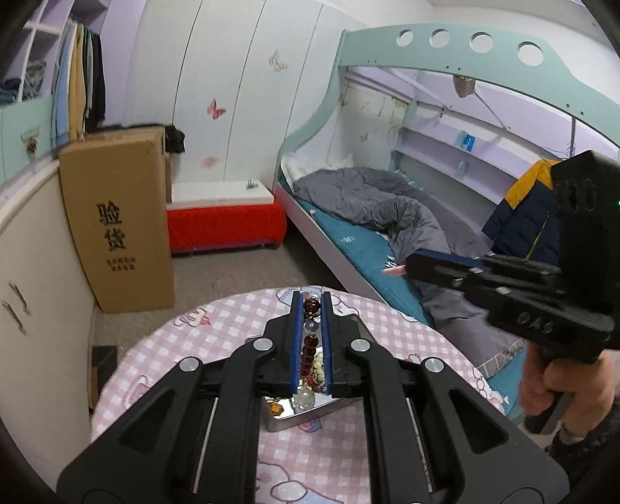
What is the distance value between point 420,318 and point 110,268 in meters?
1.306

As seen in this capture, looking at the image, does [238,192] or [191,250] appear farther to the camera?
[238,192]

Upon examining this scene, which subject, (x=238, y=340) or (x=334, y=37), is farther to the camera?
(x=334, y=37)

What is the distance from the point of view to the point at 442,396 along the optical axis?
0.157 feet

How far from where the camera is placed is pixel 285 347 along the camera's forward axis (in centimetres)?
8.2

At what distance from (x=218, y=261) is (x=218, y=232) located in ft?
0.643

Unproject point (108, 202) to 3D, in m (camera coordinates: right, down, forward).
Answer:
(-0.767, -0.138, 0.653)

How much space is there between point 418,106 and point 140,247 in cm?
241.2

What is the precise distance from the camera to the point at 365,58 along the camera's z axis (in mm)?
1163

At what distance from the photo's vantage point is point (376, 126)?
188.8cm

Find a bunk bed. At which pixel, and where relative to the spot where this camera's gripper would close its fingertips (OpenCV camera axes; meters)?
[349, 233], offset (0.194, -0.068, 1.098)

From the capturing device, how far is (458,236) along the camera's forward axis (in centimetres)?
117.4

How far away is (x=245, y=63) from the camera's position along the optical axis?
116.7cm

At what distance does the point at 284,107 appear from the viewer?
1.469m

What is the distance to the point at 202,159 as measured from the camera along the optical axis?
1413mm

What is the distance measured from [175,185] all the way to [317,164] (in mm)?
1045

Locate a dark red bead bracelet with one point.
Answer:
(312,304)

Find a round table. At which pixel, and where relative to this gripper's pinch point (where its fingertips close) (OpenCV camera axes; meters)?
(217,333), offset (-0.127, 0.092, 0.157)

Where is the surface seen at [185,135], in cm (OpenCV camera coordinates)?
(-80.1, -65.6, 126.4)

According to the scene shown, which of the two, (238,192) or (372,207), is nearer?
(372,207)
